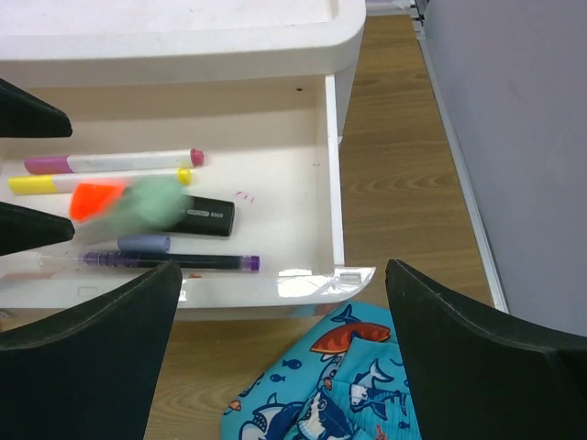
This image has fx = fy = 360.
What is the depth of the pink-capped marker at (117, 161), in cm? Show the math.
Physical size ≈ 12.4 cm
Edge pixels: (25, 166), (203, 157)
Size in pixels = √((203 − 25)² + (166 − 157)²) = 178 px
Distance from the camera = focal length × physical size / size in pixels = 360 × 12.4 / 178 = 25.1 cm
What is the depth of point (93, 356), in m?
0.09
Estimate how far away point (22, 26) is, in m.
0.20
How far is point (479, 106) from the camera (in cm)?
47.4
